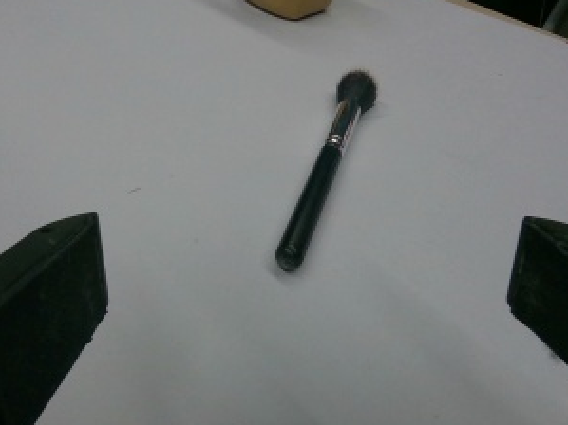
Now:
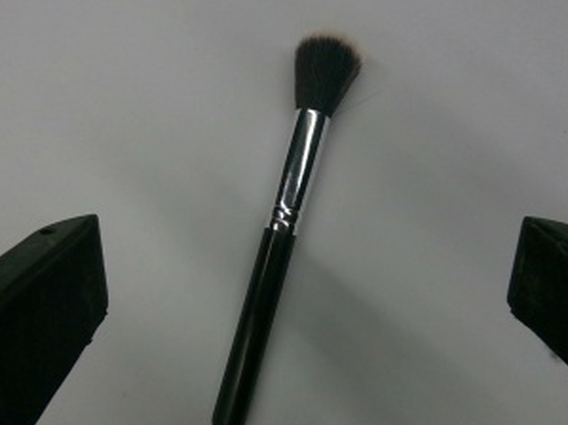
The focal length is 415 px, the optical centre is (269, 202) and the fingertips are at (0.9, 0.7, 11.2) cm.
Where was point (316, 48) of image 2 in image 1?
[355, 76]
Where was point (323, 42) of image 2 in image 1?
[361, 74]
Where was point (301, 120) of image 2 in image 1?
[345, 104]
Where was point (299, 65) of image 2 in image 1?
[341, 85]
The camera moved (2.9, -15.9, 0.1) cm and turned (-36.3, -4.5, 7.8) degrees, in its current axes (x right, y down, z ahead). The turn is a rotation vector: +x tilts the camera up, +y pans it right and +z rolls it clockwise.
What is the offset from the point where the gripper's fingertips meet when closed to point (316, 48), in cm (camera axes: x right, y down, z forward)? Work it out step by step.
Match in image 1: (355, 76)
Lens distortion: small
Without the rotation = (355, 76) rotated by (36.3, 4.5, -7.8) degrees = (400, -389)
Parallax in y = -389 - 48 = -437 px
Pixels from centre = -389 - 202 = -591 px
Depth = (focal length × move down - pixels from centre × move ahead) / parallax = (415 × (-15.9) - (-591) × 0.1) / (-437) = (-6598.5 - (-59.1)) / (-437) = -6539.4 / (-437) = 15.0 cm
Right of the camera = (x - centre x) × depth / focal length = (316 - 269) × 15.0 / 415 = 1.7 cm
Down from the camera = (y - centre y) × depth / focal length = (48 - 202) × 15.0 / 415 = -5.6 cm
Offset = (right, down, depth) - fingertips = (1.7, -5.6, 15.0) - (0.9, 0.7, 11.2) = (0.8, -6.3, 3.8) cm
If I closed now, would that point be between the fingertips? no
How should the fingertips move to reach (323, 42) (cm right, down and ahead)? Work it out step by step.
Match in image 1: (361, 74)
Lens distortion: small
Without the rotation = (361, 74) rotated by (36.3, 4.5, -7.8) degrees = (411, -397)
Parallax in y = -397 - 42 = -439 px
Pixels from centre = -397 - 202 = -599 px
Depth = (focal length × move down - pixels from centre × move ahead) / parallax = (415 × (-15.9) - (-599) × 0.1) / (-439) = (-6598.5 - (-59.9)) / (-439) = -6538.6 / (-439) = 14.9 cm
Right of the camera = (x - centre x) × depth / focal length = (323 - 269) × 14.9 / 415 = 1.9 cm
Down from the camera = (y - centre y) × depth / focal length = (42 - 202) × 14.9 / 415 = -5.7 cm
Offset = (right, down, depth) - fingertips = (1.9, -5.7, 14.9) - (0.9, 0.7, 11.2) = (1.0, -6.4, 3.7) cm
If I closed now, would that point be between the fingertips? no
